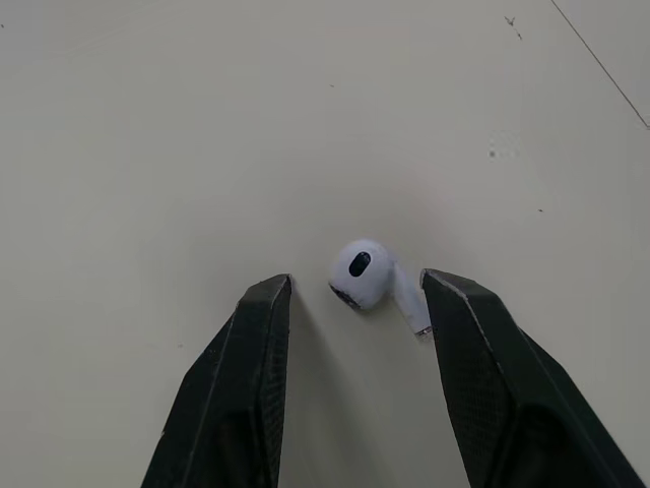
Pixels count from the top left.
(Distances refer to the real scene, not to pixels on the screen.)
Length of the straight line joining the spot at x=247, y=275 and the spot at x=472, y=312? Round it. Don't use digits. Answer: two inches
i need the depth for the spot at x=389, y=460
Round it. Don't use digits. Answer: four inches
The spot at x=611, y=74 is how far from the spot at x=389, y=460? Round it. Don't use digits. Answer: six inches
Give me the depth of the spot at x=372, y=352. Round it. Don't use digits. Answer: four inches
Estimate how far from the lens the spot at x=429, y=217 is. Round it. Don't use digits. Answer: four inches
Estimate, in the real 3D scene, the distance from the spot at x=429, y=217 to the spot at x=448, y=352. Round it. Don't use digits. Answer: two inches
What's the depth to the spot at x=472, y=312? Round it. Don't use digits. Answer: three inches
